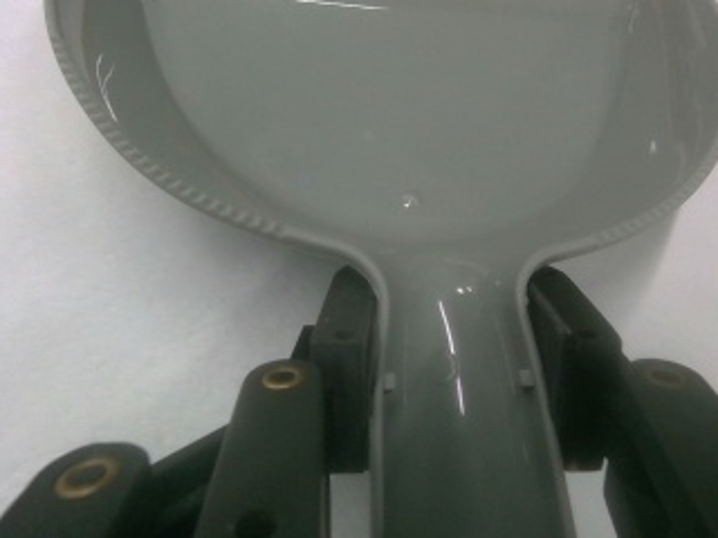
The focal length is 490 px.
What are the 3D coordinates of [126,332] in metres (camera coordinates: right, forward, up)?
(-0.063, 0.138, -0.017)

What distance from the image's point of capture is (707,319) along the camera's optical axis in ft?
0.489

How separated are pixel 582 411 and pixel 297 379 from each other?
4.3 centimetres

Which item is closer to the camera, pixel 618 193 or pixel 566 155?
pixel 618 193

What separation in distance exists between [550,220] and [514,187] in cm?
1.9

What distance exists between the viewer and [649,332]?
0.146 metres

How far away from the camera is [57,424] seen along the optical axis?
0.422 ft

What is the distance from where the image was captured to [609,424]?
6.7 centimetres

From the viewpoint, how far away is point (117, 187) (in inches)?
6.08

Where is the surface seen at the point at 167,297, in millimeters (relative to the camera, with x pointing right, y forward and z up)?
(-54, 142, -8)

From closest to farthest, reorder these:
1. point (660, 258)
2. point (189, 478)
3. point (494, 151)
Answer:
1. point (189, 478)
2. point (494, 151)
3. point (660, 258)

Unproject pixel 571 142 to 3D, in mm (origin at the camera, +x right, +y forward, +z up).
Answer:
(63, 139, 37)

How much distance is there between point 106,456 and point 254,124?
0.088 m

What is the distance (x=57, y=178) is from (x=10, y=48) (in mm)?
55

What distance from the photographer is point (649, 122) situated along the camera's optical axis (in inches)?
5.30

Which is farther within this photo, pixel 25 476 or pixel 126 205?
pixel 126 205

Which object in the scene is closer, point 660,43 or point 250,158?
point 250,158

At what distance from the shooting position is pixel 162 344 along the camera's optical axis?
0.451 ft

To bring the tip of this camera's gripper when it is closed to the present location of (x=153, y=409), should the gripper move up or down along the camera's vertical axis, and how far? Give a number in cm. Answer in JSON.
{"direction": "down", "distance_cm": 2.9}

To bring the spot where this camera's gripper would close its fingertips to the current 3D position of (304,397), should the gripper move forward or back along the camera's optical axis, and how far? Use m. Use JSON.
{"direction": "back", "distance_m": 0.046}

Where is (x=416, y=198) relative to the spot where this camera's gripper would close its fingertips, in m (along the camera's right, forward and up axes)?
(-0.004, 0.011, 0.026)

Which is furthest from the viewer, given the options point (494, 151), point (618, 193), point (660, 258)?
point (660, 258)

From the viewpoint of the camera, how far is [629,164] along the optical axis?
125mm

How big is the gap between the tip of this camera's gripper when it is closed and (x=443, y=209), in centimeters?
2.5

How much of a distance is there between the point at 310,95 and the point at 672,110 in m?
0.104

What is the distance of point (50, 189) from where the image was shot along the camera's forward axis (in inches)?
6.02

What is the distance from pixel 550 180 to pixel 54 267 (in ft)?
0.462
